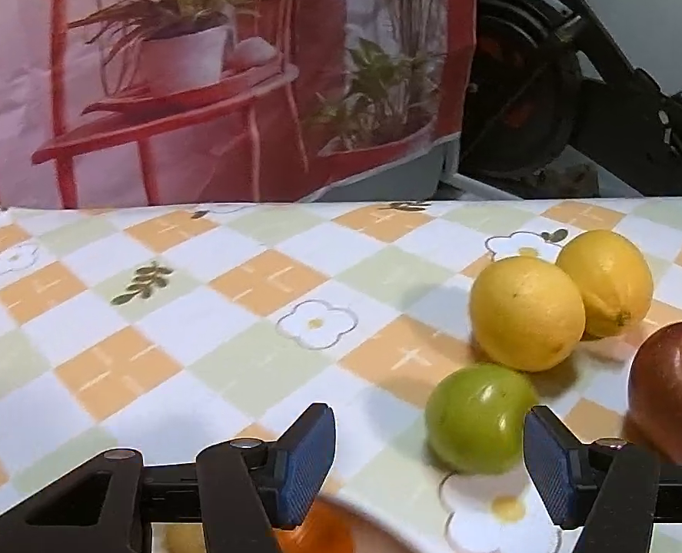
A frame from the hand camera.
If I'm looking through this camera, how far away is the spot at pixel x=48, y=124 (millimetres)?
=> 663
delta depth the spot at pixel x=612, y=352 vs the spot at pixel x=154, y=484 (millimetres)?
=> 196
What is the depth value of the spot at pixel x=51, y=322 (millimetres)?
=> 329
